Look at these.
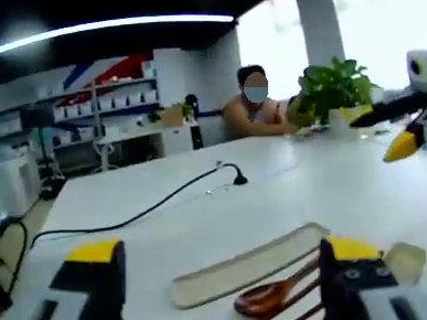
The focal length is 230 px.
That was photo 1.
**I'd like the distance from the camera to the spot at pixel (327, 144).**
Roughly 848 mm.

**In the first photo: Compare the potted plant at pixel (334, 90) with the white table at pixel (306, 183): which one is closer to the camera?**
The white table.

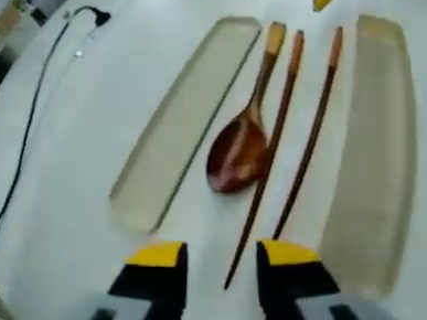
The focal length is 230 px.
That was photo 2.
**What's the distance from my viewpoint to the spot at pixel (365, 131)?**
Roughly 142 mm.

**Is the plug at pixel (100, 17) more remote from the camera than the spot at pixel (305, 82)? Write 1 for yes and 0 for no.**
1

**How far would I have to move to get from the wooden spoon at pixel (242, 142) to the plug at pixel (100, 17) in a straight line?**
Roughly 389 mm.

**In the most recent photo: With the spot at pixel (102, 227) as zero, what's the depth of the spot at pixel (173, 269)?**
Roughly -95 mm.

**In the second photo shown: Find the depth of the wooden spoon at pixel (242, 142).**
Roughly 156 mm.

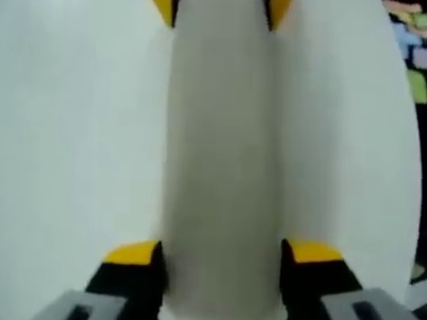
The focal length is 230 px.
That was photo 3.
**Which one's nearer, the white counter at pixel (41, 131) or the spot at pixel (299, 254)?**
The spot at pixel (299, 254).

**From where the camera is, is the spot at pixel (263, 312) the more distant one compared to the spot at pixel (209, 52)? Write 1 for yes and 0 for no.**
0

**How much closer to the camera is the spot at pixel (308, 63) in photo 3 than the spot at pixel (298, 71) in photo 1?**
2736 mm.

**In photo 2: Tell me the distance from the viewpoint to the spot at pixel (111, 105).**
Roughly 237 mm.

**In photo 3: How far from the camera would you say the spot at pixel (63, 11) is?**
Roughly 165 mm.

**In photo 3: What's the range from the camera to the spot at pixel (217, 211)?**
Roughly 102 mm.

